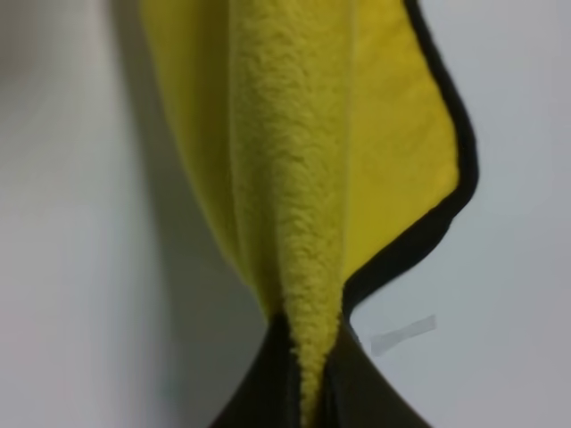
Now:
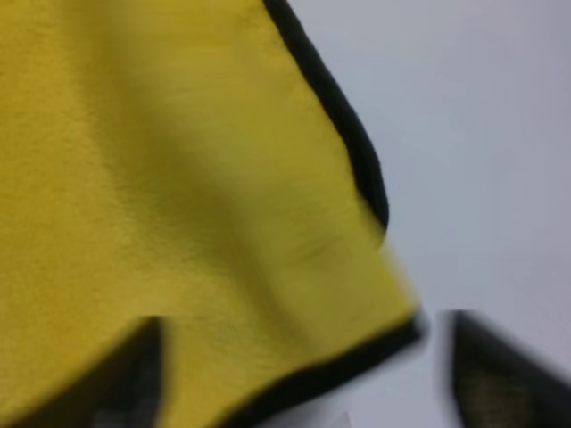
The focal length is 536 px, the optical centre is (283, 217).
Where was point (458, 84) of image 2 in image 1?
[543, 91]
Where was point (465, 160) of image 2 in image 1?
[542, 148]
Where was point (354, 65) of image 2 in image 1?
[466, 73]
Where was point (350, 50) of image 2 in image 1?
[464, 62]
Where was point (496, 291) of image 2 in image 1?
[554, 246]
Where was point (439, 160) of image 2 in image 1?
[521, 146]
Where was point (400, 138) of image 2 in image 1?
[493, 127]
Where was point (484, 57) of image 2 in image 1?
[566, 73]
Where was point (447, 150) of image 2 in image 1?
[528, 139]
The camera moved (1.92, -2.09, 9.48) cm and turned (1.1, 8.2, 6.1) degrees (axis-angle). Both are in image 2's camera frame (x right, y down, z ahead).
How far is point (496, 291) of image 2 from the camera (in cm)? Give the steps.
Same point in image 1: (554, 246)
Lens distortion: small
With the camera's turn undone = (554, 246) rotated by (-1.1, -8.2, -6.1) degrees = (466, 231)
Parallax in y = 231 − 291 = -60 px
Pixels from centre = 231 − 217 = 14 px
Depth = (focal length × move down − pixels from centre × move ahead) ÷ parallax = (536 × (-2.09) − 14 × 9.48) ÷ (-60) = (-1120.24 − 132.72) ÷ (-60) = -1252.96 ÷ (-60) = 20.9 cm
